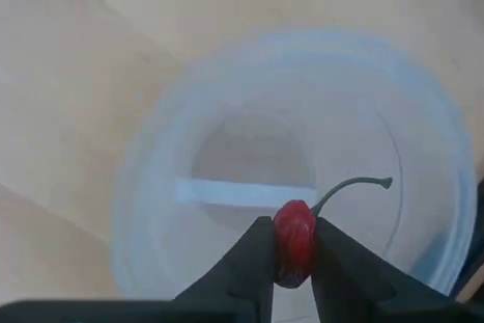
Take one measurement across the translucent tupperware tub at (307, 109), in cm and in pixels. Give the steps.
True size ≈ 19.0 cm
Opposite edges: (125, 167), (472, 159)
Size in the image = sqrt((472 - 125)^2 + (167 - 159)^2) = 347 px
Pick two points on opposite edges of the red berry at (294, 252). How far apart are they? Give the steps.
True size ≈ 2.4 cm
Opposite edges: (294, 200), (294, 287)
Size in the image = 287 - 200 = 87 px
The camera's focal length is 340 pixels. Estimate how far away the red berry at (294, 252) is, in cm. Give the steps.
Depth = focal length * true size / size in the image = 340 * 2.4 / 87 = 9.4 cm
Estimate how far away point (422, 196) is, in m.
0.188
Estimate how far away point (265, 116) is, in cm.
16.1
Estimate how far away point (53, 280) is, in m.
0.157
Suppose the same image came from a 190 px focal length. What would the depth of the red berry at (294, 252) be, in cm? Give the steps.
Depth = focal length * true size / size in the image = 190 * 2.4 / 87 = 5.2 cm
